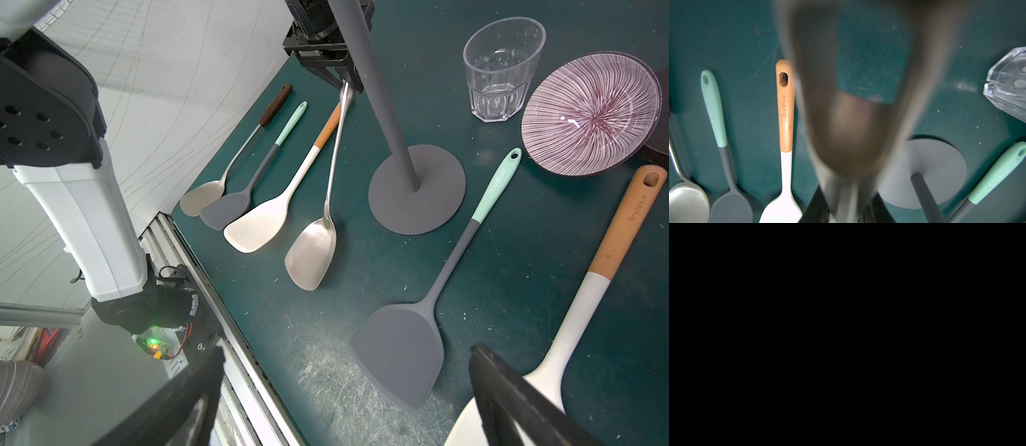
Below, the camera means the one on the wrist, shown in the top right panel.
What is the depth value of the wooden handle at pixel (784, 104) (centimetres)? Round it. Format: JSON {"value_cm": 16}
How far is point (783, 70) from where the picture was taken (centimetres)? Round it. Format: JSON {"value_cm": 14}
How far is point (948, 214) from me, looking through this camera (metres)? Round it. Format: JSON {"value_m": 0.22}
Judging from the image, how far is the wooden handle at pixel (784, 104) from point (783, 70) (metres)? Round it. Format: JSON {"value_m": 0.04}
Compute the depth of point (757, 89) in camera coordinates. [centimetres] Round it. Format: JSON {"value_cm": 17}
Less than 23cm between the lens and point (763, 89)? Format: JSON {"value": true}
